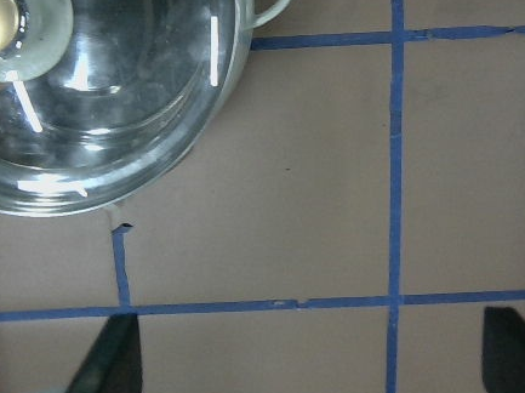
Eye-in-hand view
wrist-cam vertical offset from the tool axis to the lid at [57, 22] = 0.09 m up
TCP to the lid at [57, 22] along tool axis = 0.14 m
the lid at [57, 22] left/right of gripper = left
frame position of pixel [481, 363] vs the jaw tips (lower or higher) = lower
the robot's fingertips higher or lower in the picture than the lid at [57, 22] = lower
